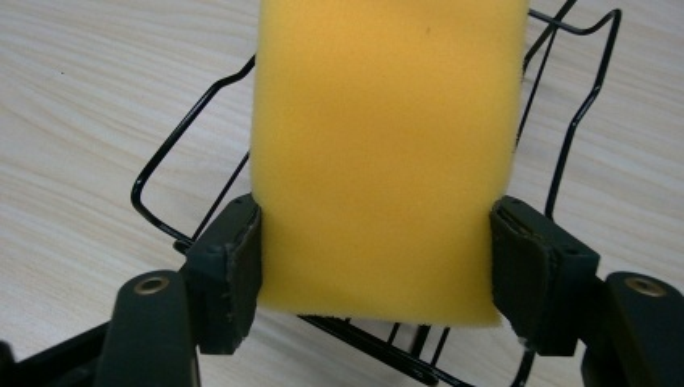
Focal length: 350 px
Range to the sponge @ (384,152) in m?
0.089 m, roughly.
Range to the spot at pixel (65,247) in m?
0.175 m, roughly.
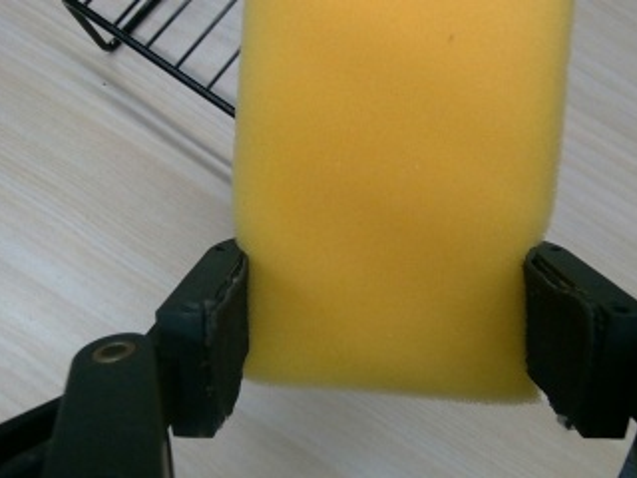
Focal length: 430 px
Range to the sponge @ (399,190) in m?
0.089 m, roughly.
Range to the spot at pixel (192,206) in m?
0.225 m, roughly.
